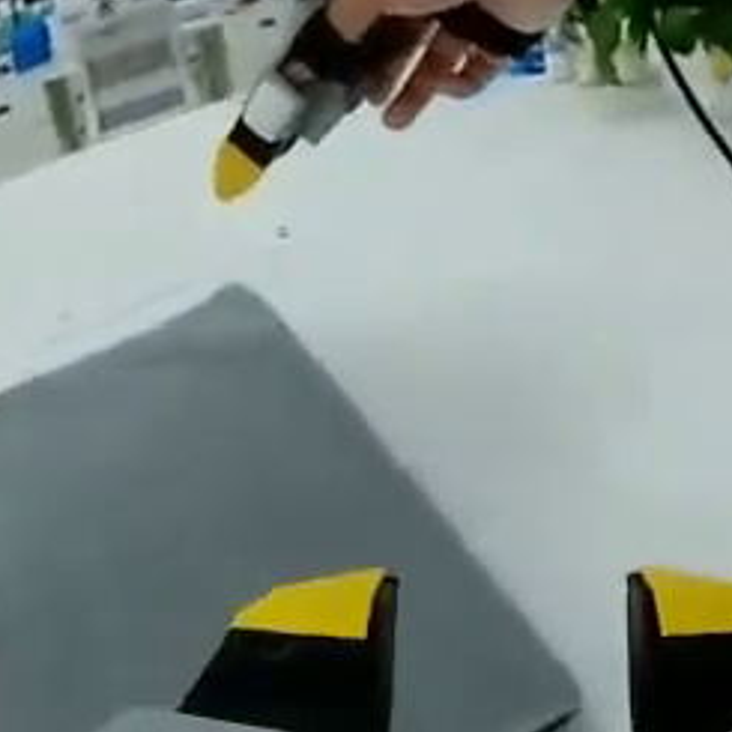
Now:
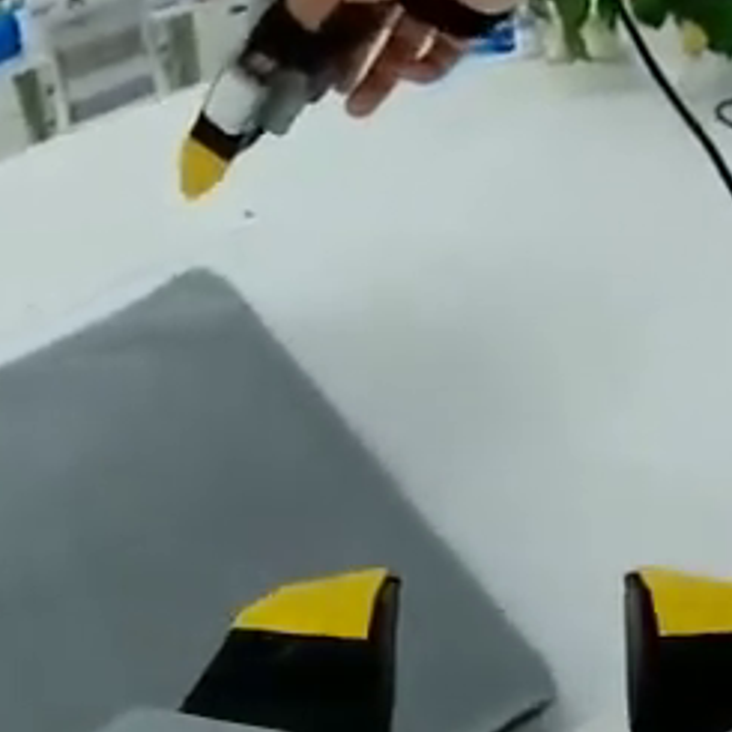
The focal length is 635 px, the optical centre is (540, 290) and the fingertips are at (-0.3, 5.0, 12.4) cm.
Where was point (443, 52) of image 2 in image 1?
[480, 67]
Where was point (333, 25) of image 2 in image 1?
[372, 38]
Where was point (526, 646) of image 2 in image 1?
[553, 659]
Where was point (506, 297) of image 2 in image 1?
[539, 318]
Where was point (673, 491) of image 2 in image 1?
[695, 509]
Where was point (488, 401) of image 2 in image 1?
[519, 421]
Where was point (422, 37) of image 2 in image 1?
[459, 53]
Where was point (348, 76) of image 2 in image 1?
[383, 89]
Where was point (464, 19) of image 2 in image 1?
[501, 36]
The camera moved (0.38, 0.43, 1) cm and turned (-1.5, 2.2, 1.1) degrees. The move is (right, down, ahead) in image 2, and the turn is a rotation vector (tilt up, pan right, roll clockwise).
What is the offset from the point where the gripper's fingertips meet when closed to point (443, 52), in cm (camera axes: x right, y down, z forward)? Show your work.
Same point in image 1: (480, 67)
Lens distortion: too large to triangulate
Depth by eye ~ 28.9 cm
Right of the camera ~ -4.7 cm
Down from the camera ~ -11.5 cm
Offset = (right, down, depth) - fingertips = (-4.7, -11.5, 28.9) - (-0.3, 5.0, 12.4) = (-4.4, -16.5, 16.5) cm
Would closing now pinch that exact spot? no
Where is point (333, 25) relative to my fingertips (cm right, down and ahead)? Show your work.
Same point in image 1: (372, 38)
Lens distortion: too large to triangulate
Depth by eye ~ 25.6 cm
Right of the camera ~ -9.3 cm
Down from the camera ~ -11.9 cm
Offset = (right, down, depth) - fingertips = (-9.3, -11.9, 25.6) - (-0.3, 5.0, 12.4) = (-9.0, -16.9, 13.2) cm
Would closing now pinch that exact spot? no
